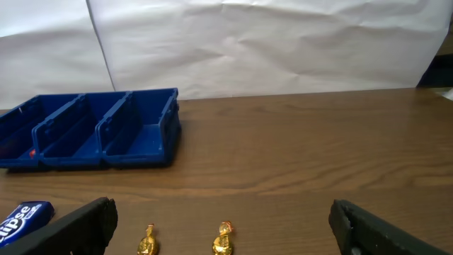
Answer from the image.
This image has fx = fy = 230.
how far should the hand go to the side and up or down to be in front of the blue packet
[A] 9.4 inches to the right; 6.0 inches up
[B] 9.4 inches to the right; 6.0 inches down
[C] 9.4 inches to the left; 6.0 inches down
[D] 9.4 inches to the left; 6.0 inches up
C
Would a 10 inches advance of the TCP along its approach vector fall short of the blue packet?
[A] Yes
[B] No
B
